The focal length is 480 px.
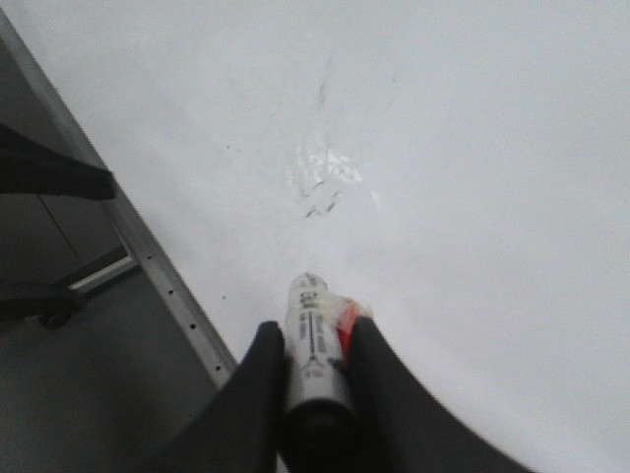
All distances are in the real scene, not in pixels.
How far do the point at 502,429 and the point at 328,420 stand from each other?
0.435 feet

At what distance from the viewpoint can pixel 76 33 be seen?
0.428 metres

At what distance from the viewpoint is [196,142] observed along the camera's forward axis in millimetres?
317

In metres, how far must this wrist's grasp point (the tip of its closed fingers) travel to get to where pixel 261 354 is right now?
0.027

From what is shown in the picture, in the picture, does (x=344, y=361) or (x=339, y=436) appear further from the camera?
(x=344, y=361)

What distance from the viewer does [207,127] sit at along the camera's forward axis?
0.312m

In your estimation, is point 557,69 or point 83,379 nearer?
point 557,69

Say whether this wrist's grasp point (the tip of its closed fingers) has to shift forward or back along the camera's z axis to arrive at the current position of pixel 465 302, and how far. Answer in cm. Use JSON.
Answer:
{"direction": "forward", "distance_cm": 8.8}

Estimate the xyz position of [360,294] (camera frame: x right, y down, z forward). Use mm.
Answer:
(20, 33, 234)

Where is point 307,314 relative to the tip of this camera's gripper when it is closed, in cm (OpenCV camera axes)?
(-0.4, -0.8, 1.5)

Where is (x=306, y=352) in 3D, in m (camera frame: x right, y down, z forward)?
(-0.003, 0.029, 0.110)

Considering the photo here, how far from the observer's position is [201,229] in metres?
0.304

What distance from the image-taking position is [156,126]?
13.52 inches

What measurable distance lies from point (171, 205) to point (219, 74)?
0.299ft

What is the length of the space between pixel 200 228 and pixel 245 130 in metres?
0.068

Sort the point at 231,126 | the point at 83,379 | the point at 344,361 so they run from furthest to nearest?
the point at 83,379 → the point at 231,126 → the point at 344,361

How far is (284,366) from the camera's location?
0.099 meters

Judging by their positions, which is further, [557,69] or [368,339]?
[557,69]

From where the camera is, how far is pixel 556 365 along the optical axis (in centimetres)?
18.3

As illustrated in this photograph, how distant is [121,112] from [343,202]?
0.217 m

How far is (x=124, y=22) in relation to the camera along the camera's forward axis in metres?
0.385

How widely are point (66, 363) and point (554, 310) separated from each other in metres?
1.114

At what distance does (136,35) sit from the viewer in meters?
0.373

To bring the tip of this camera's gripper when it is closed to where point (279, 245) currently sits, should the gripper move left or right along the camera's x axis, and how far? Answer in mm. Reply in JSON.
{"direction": "left", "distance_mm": 23}

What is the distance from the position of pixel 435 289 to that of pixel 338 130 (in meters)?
0.097

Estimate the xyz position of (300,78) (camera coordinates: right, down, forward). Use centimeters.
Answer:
(-1.0, -8.4, 27.3)

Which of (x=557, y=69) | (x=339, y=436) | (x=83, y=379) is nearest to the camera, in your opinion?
(x=339, y=436)
